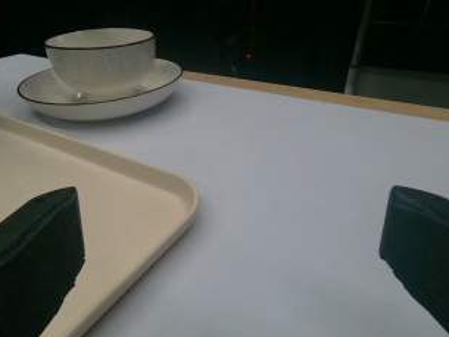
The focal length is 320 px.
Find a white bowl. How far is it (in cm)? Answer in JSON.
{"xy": [100, 58], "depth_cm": 30.1}
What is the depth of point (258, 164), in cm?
25.2
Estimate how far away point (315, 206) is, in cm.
20.6
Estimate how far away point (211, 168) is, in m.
0.248
